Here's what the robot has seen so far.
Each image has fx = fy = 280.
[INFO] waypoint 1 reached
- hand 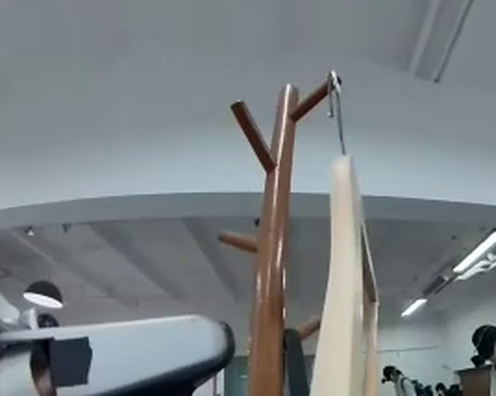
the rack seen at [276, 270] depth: 0.3 m
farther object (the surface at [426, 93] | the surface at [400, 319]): The surface at [400, 319]
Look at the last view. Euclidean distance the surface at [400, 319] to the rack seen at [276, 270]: 6.9 m
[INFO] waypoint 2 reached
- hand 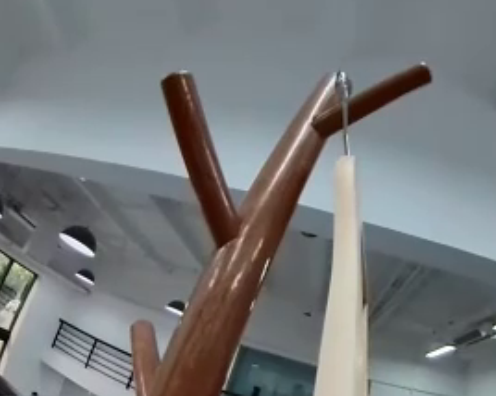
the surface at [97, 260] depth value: 8.1 m
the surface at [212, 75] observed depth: 2.0 m
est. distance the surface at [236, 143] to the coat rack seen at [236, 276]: 1.4 m
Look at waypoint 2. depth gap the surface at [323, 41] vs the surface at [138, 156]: 0.4 m
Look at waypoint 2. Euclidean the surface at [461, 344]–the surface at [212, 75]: 4.8 m
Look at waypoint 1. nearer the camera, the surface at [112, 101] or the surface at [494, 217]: The surface at [494, 217]
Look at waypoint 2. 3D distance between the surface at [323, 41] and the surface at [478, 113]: 1.2 m
